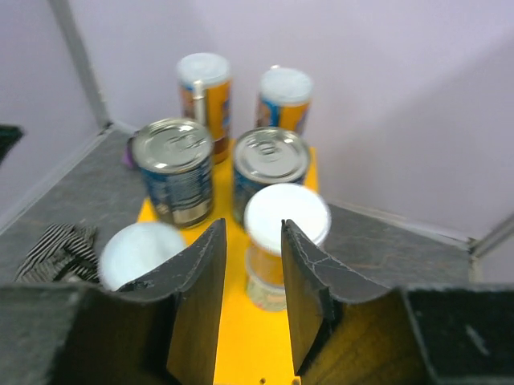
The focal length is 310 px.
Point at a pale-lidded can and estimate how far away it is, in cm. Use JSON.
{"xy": [172, 150], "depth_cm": 33.6}
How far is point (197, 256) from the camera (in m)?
0.10
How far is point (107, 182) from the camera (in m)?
0.88
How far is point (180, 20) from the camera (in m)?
0.68
